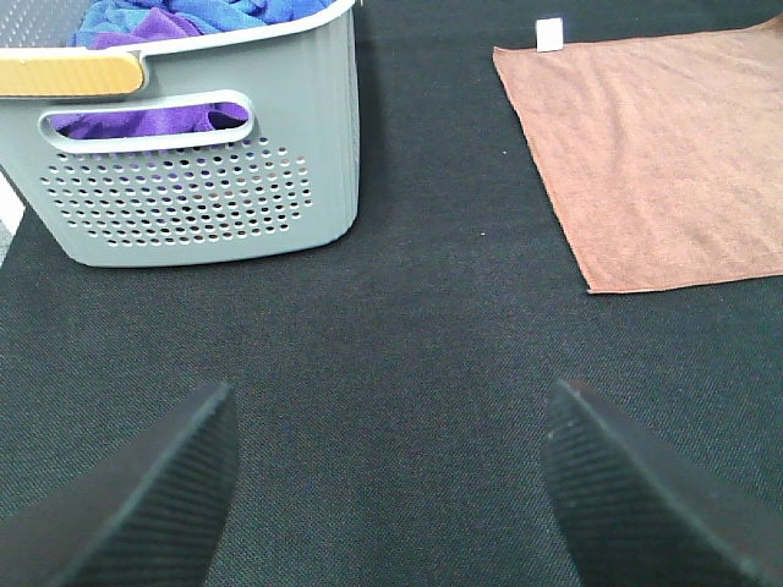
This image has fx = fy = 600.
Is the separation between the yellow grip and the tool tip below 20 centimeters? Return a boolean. false
